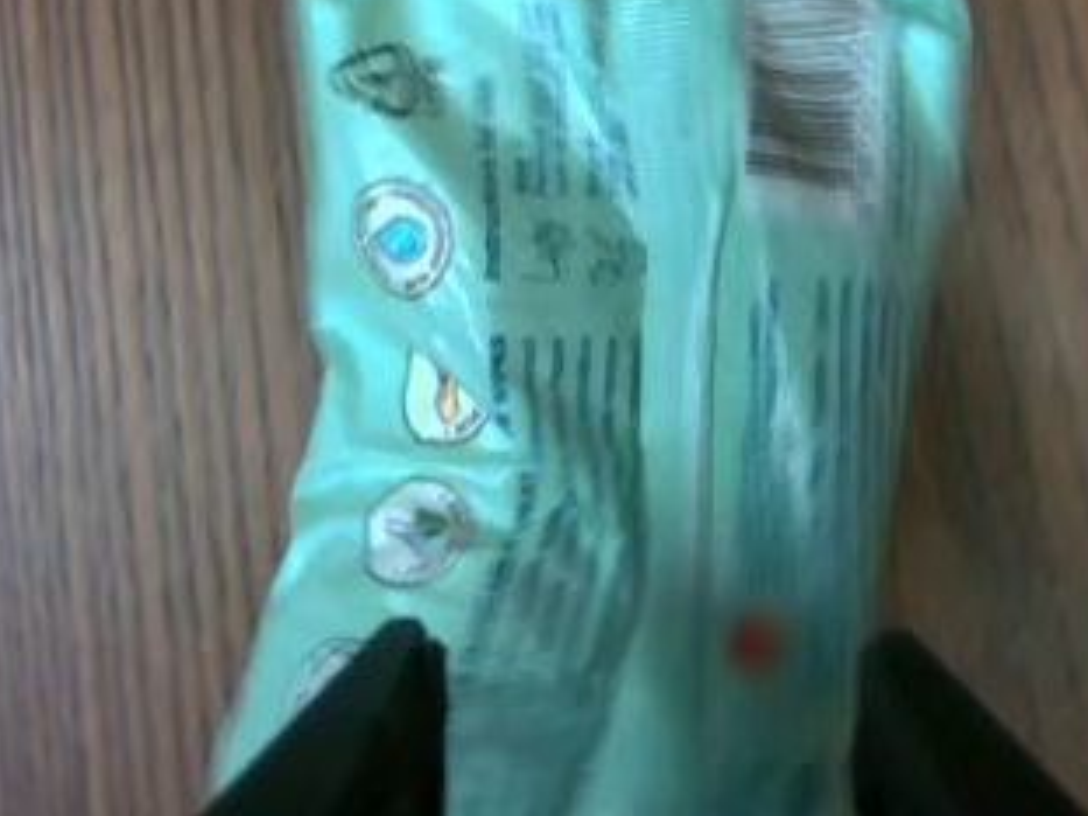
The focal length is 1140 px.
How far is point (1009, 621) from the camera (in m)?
0.147
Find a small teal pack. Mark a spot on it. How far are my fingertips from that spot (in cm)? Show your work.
Where the fingertips would meet: pixel (676, 685), depth ≈ 9.5 cm
Small teal pack: pixel (631, 117), depth ≈ 12.1 cm
Ahead = object depth − fingertip depth = 12.1 − 9.5 = 2.6 cm
Right of the fingertips ≈ -0.5 cm
Down from the fingertips ≈ -5.1 cm
Total distance = √(ahead² + right² + down²) = √(2.6² + (-0.5)² + (-5.1)²) = 5.7 cm
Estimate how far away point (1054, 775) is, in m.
0.146
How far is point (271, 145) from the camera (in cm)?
15.0
